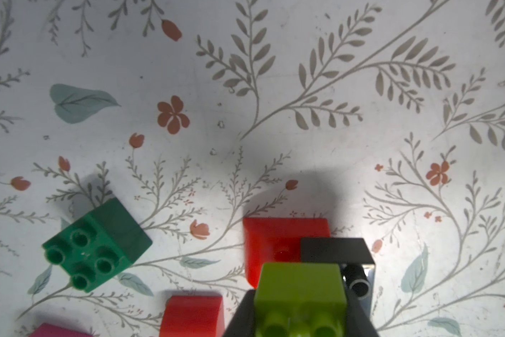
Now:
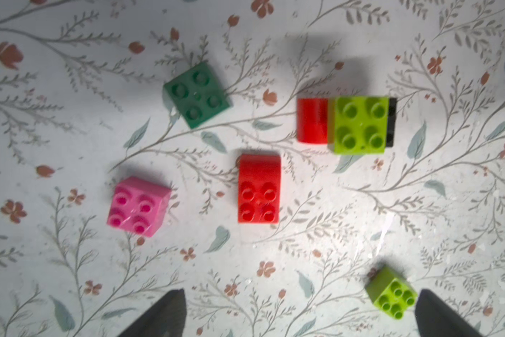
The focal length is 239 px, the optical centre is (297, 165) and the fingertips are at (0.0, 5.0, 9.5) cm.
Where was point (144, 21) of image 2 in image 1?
[23, 152]
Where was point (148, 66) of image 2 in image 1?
[38, 203]
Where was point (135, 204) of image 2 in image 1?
out of view
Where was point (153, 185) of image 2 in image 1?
[69, 335]
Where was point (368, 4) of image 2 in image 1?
[328, 100]
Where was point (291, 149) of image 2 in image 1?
[235, 288]
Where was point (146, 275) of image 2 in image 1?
out of view
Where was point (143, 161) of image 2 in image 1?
[53, 307]
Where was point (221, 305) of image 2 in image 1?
out of view
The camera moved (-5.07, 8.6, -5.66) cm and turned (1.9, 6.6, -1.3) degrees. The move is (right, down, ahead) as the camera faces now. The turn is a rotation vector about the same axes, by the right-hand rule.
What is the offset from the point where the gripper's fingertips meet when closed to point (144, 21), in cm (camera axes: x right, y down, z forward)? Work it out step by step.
Match in image 1: (23, 152)
Lens distortion: small
Without the rotation = (23, 152) rotated by (-1.9, -6.6, 1.3) degrees = (-50, 151)
Shift in x = -50 - 144 = -194 px
Pixels from centre = -50 - 297 = -347 px
Depth = (focal length · move right - pixels from centre · move ahead) / shift = (239 · (-5.07) - (-347) · (-5.66)) / (-194) = (-1211.73 - 1964.02) / (-194) = -3175.75 / (-194) = 16.4 cm
Right of the camera ≈ -10.6 cm
Down from the camera ≈ -9.3 cm
Offset = (right, down, depth) - fingertips = (-10.6, -9.3, 16.4) - (0.0, 5.0, 9.5) = (-10.6, -14.3, 6.9) cm
Between the fingers? no
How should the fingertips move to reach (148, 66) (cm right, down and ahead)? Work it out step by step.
Match in image 1: (38, 203)
Lens distortion: small
Without the rotation = (38, 203) rotated by (-1.9, -6.6, 1.3) degrees = (-34, 210)
Shift in x = -34 - 148 = -182 px
Pixels from centre = -34 - 297 = -331 px
Depth = (focal length · move right - pixels from centre · move ahead) / shift = (239 · (-5.07) - (-331) · (-5.66)) / (-182) = (-1211.73 - 1873.46) / (-182) = -3085.19 / (-182) = 17.0 cm
Right of the camera ≈ -10.7 cm
Down from the camera ≈ -6.6 cm
Offset = (right, down, depth) - fingertips = (-10.7, -6.6, 17.0) - (0.0, 5.0, 9.5) = (-10.7, -11.6, 7.5) cm
Between the fingers? no
